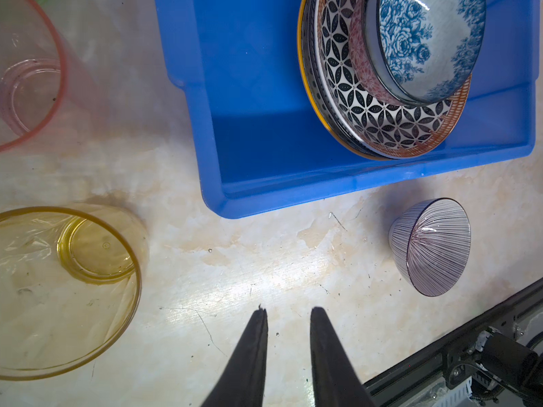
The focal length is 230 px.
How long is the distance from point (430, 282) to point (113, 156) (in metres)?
0.377

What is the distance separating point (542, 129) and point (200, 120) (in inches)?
25.61

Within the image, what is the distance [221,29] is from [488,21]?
0.314m

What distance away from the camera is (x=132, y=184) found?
211mm

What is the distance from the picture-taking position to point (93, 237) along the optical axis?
20.6cm

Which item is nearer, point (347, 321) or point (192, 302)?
point (192, 302)

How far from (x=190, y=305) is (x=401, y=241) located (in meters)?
0.238

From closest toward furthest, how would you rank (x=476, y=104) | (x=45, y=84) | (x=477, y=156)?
(x=45, y=84) < (x=477, y=156) < (x=476, y=104)

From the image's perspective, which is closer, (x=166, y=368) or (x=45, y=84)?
(x=45, y=84)

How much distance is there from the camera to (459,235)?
290 millimetres

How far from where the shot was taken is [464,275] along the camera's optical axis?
1.225 feet

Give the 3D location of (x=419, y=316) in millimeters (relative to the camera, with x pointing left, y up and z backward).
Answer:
(-234, -165, -348)

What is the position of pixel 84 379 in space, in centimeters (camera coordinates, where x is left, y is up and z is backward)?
(16.2, -14.3, -21.8)

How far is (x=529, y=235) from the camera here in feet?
1.405

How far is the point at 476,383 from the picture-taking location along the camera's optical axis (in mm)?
402

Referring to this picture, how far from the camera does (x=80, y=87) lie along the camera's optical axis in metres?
0.192

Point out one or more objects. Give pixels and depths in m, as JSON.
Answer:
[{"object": "amber tumbler", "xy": [46, 292], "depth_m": 0.201}]

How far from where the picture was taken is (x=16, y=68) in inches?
7.07
